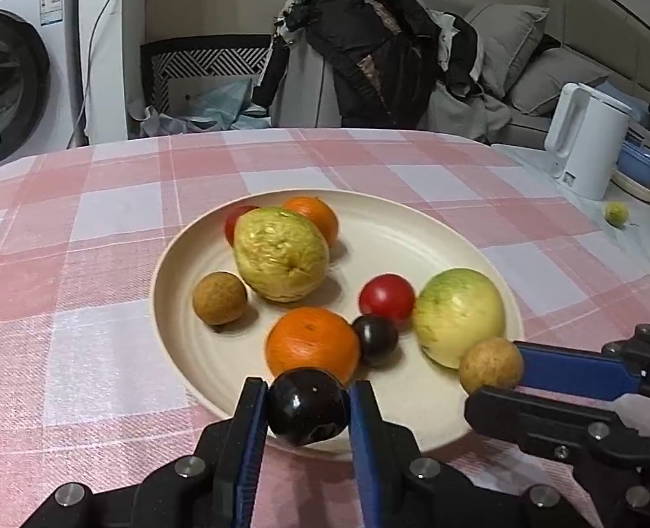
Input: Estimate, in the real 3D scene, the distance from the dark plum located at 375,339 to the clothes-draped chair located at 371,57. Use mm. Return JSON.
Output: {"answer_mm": 810}
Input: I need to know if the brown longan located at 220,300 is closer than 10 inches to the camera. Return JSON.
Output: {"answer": true}
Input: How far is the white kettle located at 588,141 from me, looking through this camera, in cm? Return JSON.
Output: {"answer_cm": 63.9}
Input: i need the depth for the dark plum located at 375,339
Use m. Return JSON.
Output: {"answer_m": 0.181}
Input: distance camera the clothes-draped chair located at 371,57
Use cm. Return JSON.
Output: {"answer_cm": 81.2}
